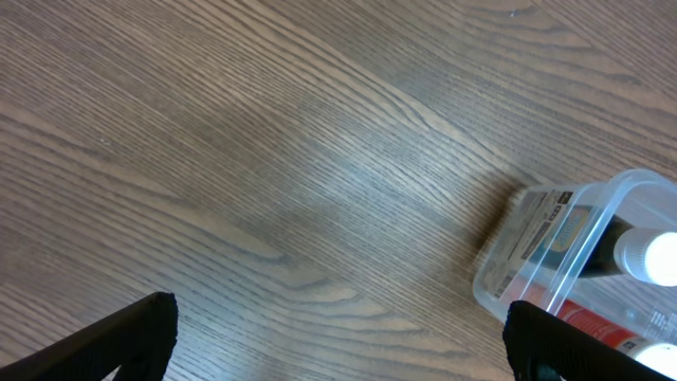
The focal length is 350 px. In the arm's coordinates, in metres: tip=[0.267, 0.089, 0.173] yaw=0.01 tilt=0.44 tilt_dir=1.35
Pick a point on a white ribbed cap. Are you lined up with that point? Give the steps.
White ribbed cap: pixel (645, 249)
Going straight down, the gripper lands at: (313, 226)
Gap right in the image ~ 0.173 m
Gap up in the image ~ 0.003 m
Image right, in the arm's axes = (cos(yaw), sin(yaw)) = (cos(0.01), sin(0.01)) = (1.000, 0.010)
Image up, in the arm's axes = (-sin(yaw), cos(yaw)) = (-0.010, 1.000)
Move = gap right * image right + gap up * image up = 0.173 * (1.000, 0.010) + 0.003 * (-0.010, 1.000) = (0.173, 0.005) m
Goal = tip + move = (0.267, 0.089) + (0.173, 0.005) = (0.440, 0.094) m
Distance to move = sqrt(0.173**2 + 0.005**2) = 0.173 m
Lined up (within 0.02 m)? 0.173 >= 0.02, so no
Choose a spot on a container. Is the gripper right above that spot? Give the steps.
Container: pixel (557, 220)
Going straight down, the gripper lands at: (313, 226)
Gap right in the image ~ 0.158 m
Gap up in the image ~ 0.013 m
Image right, in the arm's axes = (cos(yaw), sin(yaw)) = (cos(0.01), sin(0.01)) = (1.000, 0.010)
Image up, in the arm's axes = (-sin(yaw), cos(yaw)) = (-0.010, 1.000)
Move = gap right * image right + gap up * image up = 0.158 * (1.000, 0.010) + 0.013 * (-0.010, 1.000) = (0.158, 0.015) m
Goal = tip + move = (0.267, 0.089) + (0.158, 0.015) = (0.425, 0.104) m
Distance to move = sqrt(0.158**2 + 0.015**2) = 0.159 m
Lined up (within 0.02 m)? 0.159 >= 0.02, so no
